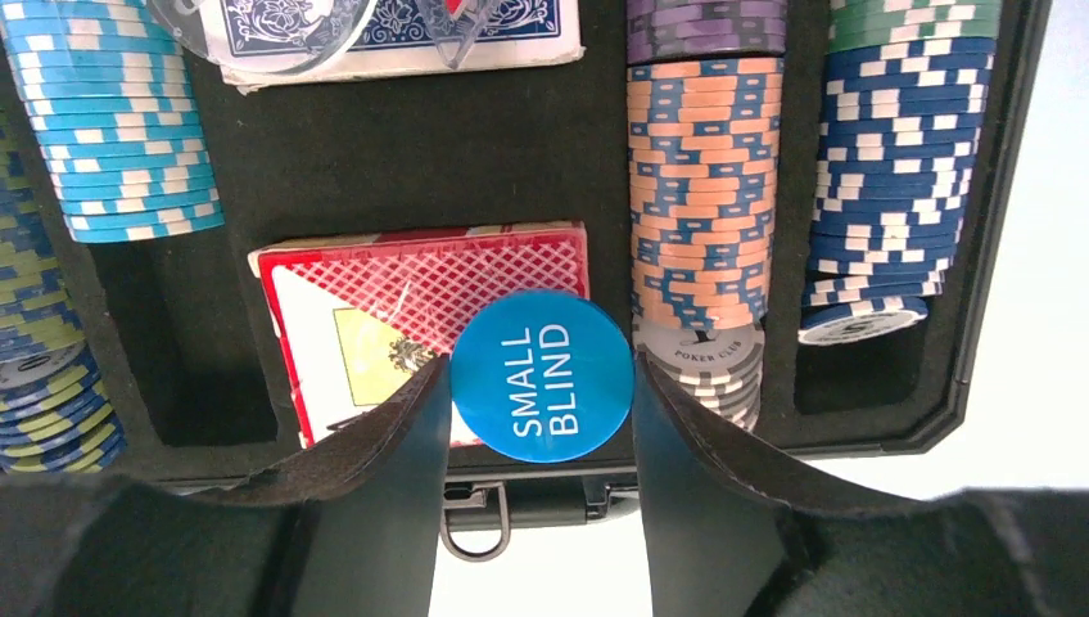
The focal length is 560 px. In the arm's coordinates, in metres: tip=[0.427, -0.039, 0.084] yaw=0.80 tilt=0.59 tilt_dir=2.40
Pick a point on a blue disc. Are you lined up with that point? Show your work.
Blue disc: pixel (542, 372)
Going straight down, the gripper lands at: (543, 371)
Error right in the picture: about 0.000 m
Error up in the picture: about 0.001 m
Picture right, in the arm's axes = (cos(yaw), sin(yaw)) = (cos(0.80), sin(0.80)) = (0.697, 0.717)
Picture up, in the arm's axes = (-sin(yaw), cos(yaw)) = (-0.717, 0.697)
Move = error right * picture right + error up * picture up = 0.000 * (0.697, 0.717) + 0.001 * (-0.717, 0.697) = (-0.001, 0.001) m
New position = tip + move = (0.427, -0.039) + (-0.001, 0.001) = (0.426, -0.038) m
Distance to move = sqrt((-0.001)^2 + 0.001^2) = 0.001 m
Lined up (within 0.02 m)? 0.001 < 0.02, so yes
